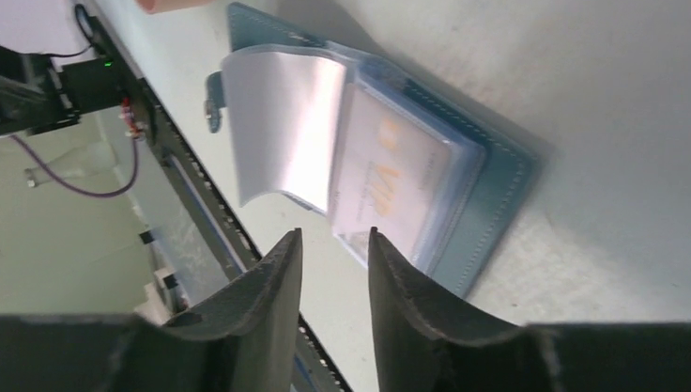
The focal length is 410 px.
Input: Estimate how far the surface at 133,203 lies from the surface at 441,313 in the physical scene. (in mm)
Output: 1004 millimeters
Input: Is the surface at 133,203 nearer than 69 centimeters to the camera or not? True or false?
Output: False.
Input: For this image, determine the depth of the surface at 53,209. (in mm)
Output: I'd say 1453 millimeters.
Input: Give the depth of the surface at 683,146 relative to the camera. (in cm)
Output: Roughly 9.9 centimeters from the viewpoint.
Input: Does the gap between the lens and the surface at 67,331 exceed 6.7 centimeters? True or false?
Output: False.
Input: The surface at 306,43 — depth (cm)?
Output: It's roughly 17.3 centimeters from the lens.
